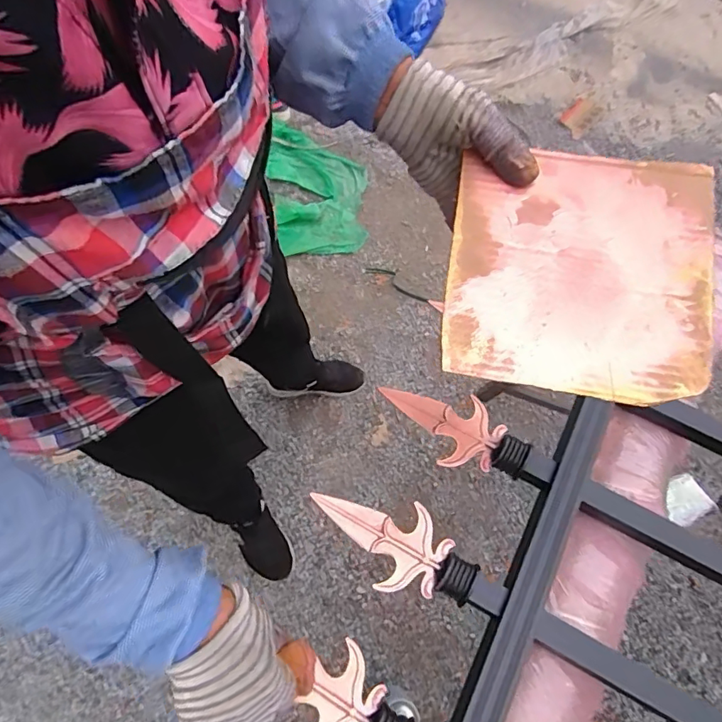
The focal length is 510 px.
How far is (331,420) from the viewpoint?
118.2 centimetres

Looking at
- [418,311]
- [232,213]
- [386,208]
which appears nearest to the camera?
[232,213]

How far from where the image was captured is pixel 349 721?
40.2cm

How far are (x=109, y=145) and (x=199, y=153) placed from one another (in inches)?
1.69

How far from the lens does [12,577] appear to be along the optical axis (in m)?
0.276

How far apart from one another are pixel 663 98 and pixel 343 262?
1.449m

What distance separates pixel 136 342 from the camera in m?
0.350

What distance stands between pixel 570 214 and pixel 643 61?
6.791 feet

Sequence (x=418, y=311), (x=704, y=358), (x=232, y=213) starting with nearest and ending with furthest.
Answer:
(x=232, y=213)
(x=704, y=358)
(x=418, y=311)

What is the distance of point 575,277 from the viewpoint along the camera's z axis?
343 millimetres

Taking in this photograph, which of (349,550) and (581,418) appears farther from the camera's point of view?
(349,550)

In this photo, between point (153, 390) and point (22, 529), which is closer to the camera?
point (22, 529)

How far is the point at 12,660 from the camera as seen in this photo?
941 mm

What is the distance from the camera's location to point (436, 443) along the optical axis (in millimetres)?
1159

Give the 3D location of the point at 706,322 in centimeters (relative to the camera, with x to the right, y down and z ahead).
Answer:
(23.2, -2.6, 33.2)

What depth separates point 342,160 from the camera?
5.099ft

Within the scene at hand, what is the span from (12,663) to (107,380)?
0.877 meters

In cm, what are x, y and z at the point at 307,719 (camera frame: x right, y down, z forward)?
(-9.4, 65.2, 91.0)

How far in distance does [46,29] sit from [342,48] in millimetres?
250

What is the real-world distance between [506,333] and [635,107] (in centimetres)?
200.1

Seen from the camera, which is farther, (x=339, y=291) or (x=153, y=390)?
(x=339, y=291)

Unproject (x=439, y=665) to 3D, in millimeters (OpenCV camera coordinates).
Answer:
(153, 577, 946)

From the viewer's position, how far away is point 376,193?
60.09 inches
